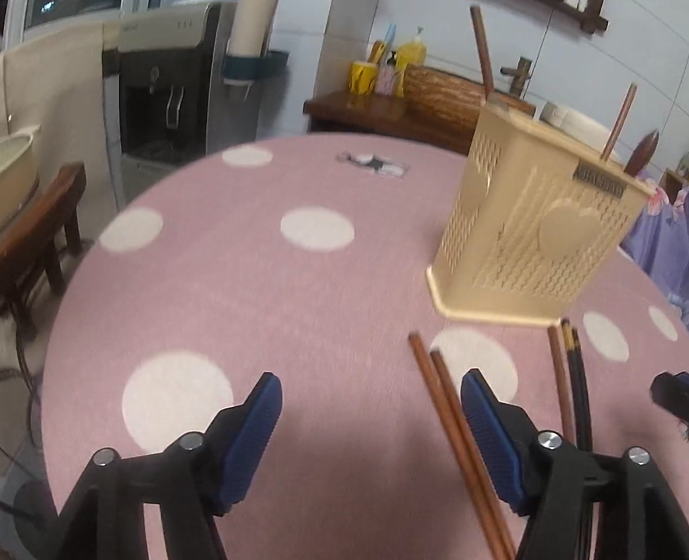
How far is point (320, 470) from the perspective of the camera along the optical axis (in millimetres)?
150

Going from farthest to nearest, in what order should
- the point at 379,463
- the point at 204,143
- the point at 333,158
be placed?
the point at 204,143 > the point at 333,158 > the point at 379,463

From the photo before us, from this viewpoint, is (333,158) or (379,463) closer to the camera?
(379,463)

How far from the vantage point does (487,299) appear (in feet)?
0.78

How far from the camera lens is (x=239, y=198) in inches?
13.04

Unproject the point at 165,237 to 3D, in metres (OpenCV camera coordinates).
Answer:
(-0.163, -0.039, 0.267)

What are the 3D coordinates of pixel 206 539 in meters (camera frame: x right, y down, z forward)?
(-0.027, 0.048, 0.044)

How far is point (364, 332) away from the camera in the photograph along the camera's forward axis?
0.23m

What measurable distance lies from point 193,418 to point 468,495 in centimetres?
15.8

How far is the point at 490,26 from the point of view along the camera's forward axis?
800 mm

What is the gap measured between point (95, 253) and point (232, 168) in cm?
20.7

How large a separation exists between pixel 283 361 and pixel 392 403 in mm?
71

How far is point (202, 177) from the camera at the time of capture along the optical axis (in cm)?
35.8

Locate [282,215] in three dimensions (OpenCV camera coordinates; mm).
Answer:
(-62, -63, 318)

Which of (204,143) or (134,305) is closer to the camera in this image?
(134,305)

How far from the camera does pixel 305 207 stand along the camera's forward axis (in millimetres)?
337

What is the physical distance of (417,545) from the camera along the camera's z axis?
12.2cm

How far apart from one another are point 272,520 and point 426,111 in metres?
0.86

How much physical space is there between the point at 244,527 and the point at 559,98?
4.402 feet

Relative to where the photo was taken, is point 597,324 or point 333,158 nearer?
point 597,324

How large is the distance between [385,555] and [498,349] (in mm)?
172

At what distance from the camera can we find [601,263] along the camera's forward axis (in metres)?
0.21

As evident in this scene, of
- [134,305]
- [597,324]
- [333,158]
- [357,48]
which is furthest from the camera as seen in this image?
[357,48]
